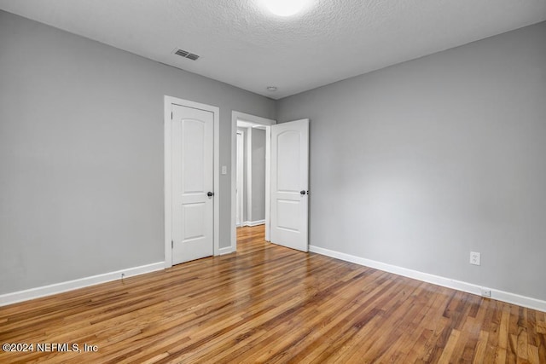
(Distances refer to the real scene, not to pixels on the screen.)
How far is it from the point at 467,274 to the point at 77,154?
4.32m

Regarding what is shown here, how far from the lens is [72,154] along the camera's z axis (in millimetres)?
2701

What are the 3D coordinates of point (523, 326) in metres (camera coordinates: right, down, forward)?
(2.04, 1.18, 2.12)

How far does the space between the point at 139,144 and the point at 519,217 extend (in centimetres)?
412

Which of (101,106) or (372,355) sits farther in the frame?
(101,106)

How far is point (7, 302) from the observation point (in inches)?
92.8

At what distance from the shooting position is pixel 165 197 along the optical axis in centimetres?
338

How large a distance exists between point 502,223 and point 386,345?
1789 mm

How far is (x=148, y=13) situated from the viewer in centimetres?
234

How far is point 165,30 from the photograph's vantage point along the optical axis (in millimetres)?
2605

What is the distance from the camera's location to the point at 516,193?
8.21 ft

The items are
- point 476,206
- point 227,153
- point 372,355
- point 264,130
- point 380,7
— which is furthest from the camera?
point 264,130

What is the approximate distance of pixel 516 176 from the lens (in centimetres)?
250

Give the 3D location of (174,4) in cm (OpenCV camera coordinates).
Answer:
(-84, -151, 222)

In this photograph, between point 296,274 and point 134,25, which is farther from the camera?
point 296,274

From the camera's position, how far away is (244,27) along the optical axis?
8.35 feet

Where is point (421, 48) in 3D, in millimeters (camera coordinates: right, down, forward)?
(1644, -1487, 2889)

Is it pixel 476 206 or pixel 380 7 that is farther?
pixel 476 206

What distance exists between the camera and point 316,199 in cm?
421

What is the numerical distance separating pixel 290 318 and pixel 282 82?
10.5ft

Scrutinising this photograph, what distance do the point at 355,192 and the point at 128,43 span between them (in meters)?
3.35

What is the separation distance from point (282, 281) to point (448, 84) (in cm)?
290

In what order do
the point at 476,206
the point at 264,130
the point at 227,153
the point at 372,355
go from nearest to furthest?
the point at 372,355, the point at 476,206, the point at 227,153, the point at 264,130
